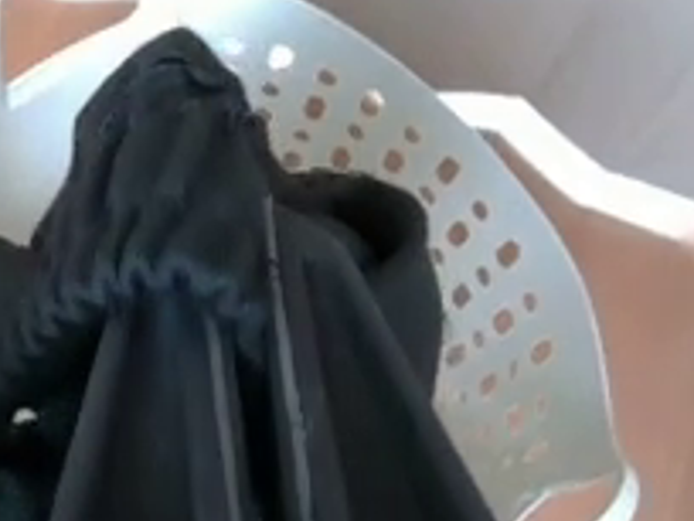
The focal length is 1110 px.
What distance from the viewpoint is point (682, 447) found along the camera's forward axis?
105.7 cm

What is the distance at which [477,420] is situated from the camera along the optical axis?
79.6 centimetres

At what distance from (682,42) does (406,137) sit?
32.6 cm

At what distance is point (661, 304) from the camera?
3.688 feet

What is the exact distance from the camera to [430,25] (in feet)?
3.40

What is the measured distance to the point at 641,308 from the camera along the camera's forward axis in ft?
3.66

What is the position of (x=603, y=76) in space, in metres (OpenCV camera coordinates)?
(0.220, -0.161, 1.037)

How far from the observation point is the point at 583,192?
115.4 cm

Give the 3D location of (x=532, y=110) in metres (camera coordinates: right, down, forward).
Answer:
(0.169, -0.142, 1.104)

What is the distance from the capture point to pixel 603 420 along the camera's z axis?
0.64 metres

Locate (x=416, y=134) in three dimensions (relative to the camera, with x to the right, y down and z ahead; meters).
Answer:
(0.043, -0.084, 0.770)

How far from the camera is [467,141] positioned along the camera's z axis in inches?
29.45

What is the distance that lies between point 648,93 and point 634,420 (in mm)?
292

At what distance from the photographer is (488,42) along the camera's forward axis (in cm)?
104.0

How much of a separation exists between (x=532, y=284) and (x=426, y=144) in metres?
0.12
